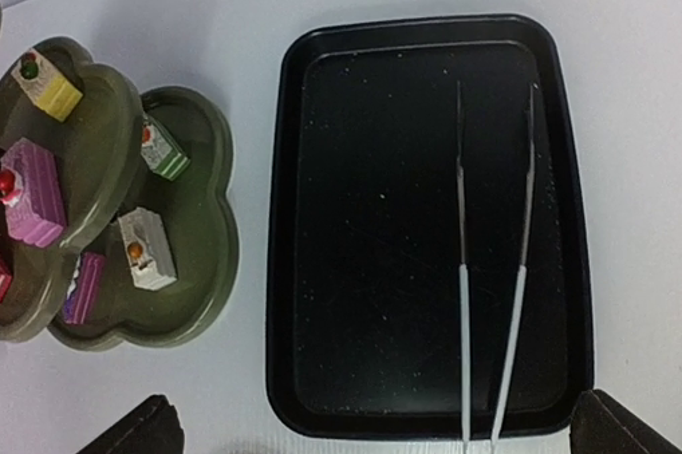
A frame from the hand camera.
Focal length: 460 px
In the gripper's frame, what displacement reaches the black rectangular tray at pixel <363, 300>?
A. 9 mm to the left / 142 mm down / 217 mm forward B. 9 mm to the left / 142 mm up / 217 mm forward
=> A.
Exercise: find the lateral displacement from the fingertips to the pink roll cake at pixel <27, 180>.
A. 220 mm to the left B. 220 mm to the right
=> A.
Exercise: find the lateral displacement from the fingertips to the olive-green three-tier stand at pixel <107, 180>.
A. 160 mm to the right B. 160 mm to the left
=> B.
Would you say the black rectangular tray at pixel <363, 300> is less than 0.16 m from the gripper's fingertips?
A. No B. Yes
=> A.
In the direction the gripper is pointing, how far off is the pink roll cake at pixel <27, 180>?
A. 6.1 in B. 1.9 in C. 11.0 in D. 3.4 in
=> A.
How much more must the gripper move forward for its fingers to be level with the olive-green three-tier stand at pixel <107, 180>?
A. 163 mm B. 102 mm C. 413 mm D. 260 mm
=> A.
